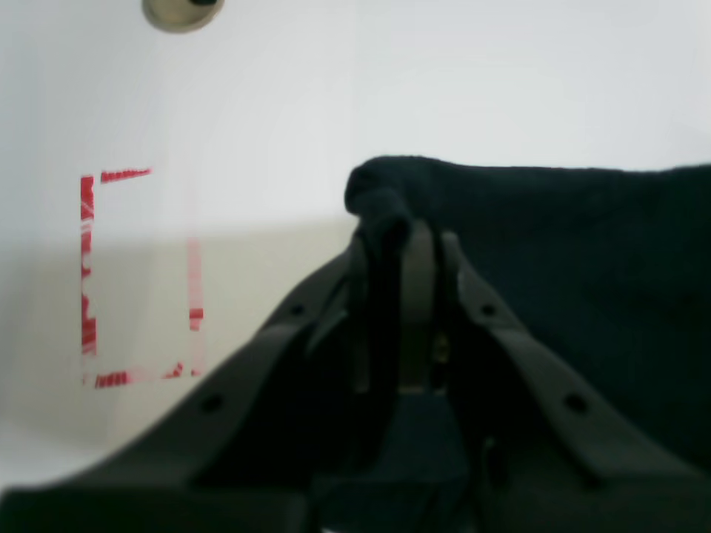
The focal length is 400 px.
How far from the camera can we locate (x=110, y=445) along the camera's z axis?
27.8 centimetres

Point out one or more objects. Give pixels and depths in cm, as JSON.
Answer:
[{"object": "t-shirt", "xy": [658, 297], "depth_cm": 21.3}]

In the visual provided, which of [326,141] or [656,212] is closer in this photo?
[656,212]

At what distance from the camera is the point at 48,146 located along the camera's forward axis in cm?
35.1

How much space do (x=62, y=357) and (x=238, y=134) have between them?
0.201 meters

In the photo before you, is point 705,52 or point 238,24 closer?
point 705,52

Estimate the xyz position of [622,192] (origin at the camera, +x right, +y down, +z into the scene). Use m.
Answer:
(0.162, -0.045, 0.228)

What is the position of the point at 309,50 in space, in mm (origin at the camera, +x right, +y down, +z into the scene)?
(-35, -171, 325)

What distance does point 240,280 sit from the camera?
288 mm

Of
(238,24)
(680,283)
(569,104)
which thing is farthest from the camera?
(238,24)

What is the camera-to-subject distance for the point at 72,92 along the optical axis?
36.2 centimetres

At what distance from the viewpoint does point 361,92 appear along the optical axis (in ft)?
1.005

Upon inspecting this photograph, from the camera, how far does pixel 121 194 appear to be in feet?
1.066

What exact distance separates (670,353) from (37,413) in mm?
405

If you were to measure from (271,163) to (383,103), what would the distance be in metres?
0.094

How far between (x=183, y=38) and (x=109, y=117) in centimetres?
8.9

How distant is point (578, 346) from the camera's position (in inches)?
8.50

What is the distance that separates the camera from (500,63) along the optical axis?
28.9 cm
